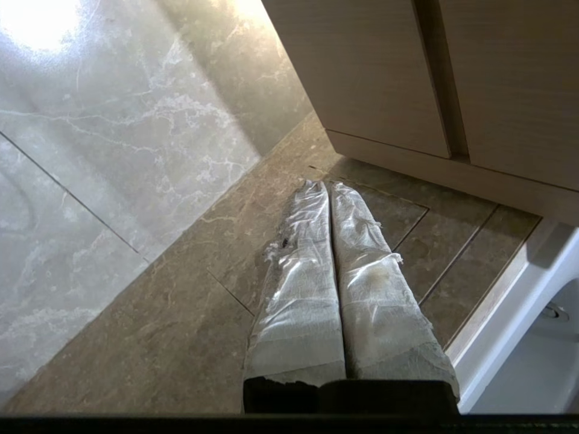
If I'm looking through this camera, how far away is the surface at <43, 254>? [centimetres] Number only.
71
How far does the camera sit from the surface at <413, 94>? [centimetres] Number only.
50
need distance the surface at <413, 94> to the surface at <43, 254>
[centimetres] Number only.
68
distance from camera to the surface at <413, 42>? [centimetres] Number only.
44
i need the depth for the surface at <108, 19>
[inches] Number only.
26
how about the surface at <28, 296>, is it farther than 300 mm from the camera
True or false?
true
